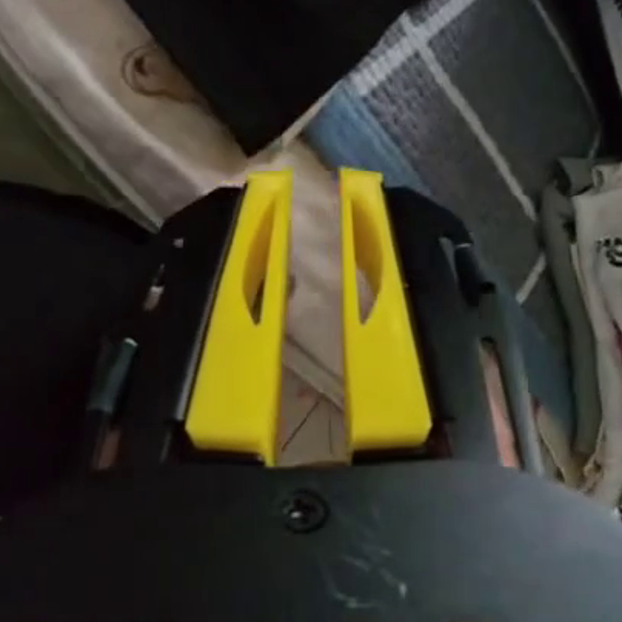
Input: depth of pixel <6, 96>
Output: 184 millimeters
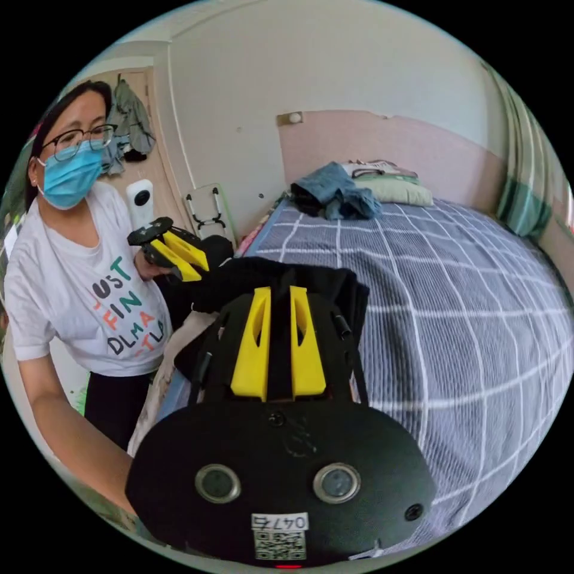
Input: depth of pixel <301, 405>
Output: 49 millimeters
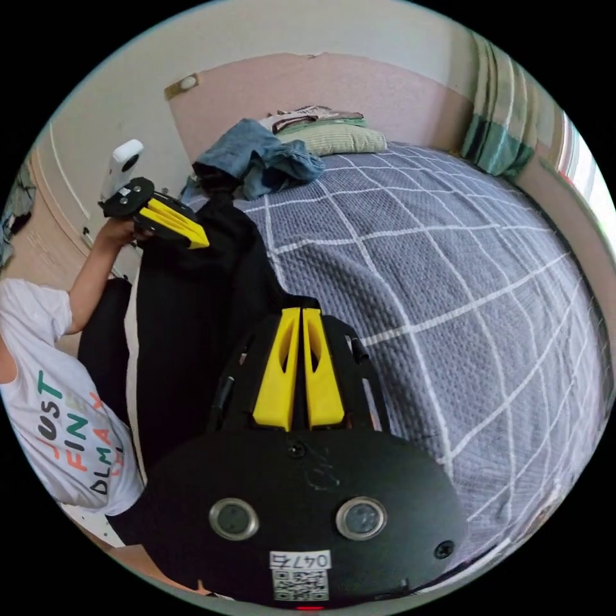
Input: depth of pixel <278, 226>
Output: 368 millimeters
